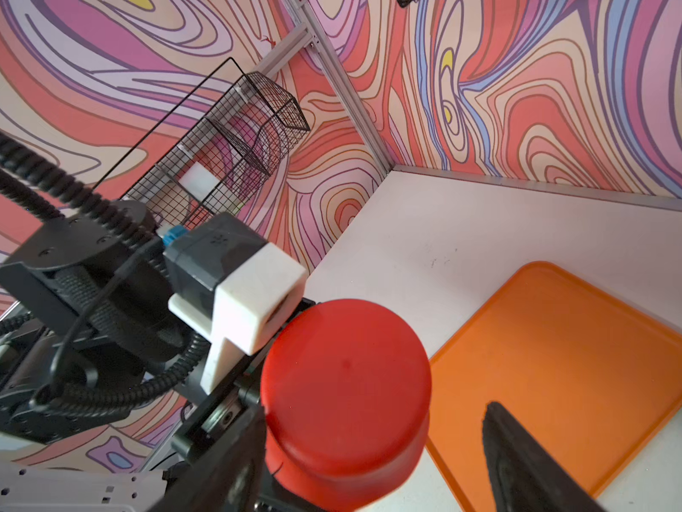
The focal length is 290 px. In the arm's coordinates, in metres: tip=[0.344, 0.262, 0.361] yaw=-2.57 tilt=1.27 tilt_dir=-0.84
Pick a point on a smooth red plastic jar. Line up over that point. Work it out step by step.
Smooth red plastic jar: at (347, 376)
Where the gripper would land: (379, 419)
Error right in the image ≈ -0.008 m
Error up in the image ≈ 0.011 m
Image right, in the arm's axes = (cos(yaw), sin(yaw)) = (cos(-2.57), sin(-2.57)) = (-0.841, -0.541)
Image up, in the arm's axes = (-sin(yaw), cos(yaw)) = (0.541, -0.841)
Move = error right * image right + error up * image up = -0.008 * (-0.841, -0.541) + 0.011 * (0.541, -0.841) = (0.013, -0.005) m
New position = tip + move = (0.344, 0.262) + (0.013, -0.005) = (0.357, 0.257) m
Length of the move = sqrt(0.013^2 + (-0.005)^2) = 0.014 m
Lined up before moving (within 0.02 m)? 0.014 < 0.02, so yes
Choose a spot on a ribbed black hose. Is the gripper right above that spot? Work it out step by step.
Ribbed black hose: at (108, 217)
Where the gripper would land: (379, 419)
Error right in the image ≈ -0.094 m
Error up in the image ≈ 0.065 m
Image right, in the arm's axes = (cos(yaw), sin(yaw)) = (cos(-2.57), sin(-2.57)) = (-0.841, -0.541)
Image up, in the arm's axes = (-sin(yaw), cos(yaw)) = (0.541, -0.841)
Move = error right * image right + error up * image up = -0.094 * (-0.841, -0.541) + 0.065 * (0.541, -0.841) = (0.114, -0.004) m
New position = tip + move = (0.344, 0.262) + (0.114, -0.004) = (0.458, 0.258) m
Length of the move = sqrt(0.114^2 + (-0.004)^2) = 0.114 m
Lined up (within 0.02 m)? 0.114 >= 0.02, so no
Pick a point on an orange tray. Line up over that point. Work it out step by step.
Orange tray: at (586, 368)
Where the gripper would land: (379, 419)
Error right in the image ≈ 0.120 m
Error up in the image ≈ 0.127 m
Image right, in the arm's axes = (cos(yaw), sin(yaw)) = (cos(-2.57), sin(-2.57)) = (-0.841, -0.541)
Image up, in the arm's axes = (-sin(yaw), cos(yaw)) = (0.541, -0.841)
Move = error right * image right + error up * image up = 0.120 * (-0.841, -0.541) + 0.127 * (0.541, -0.841) = (-0.032, -0.172) m
New position = tip + move = (0.344, 0.262) + (-0.032, -0.172) = (0.312, 0.090) m
Length of the move = sqrt((-0.032)^2 + (-0.172)^2) = 0.175 m
Lined up before moving (within 0.02 m)? 0.175 >= 0.02, so no
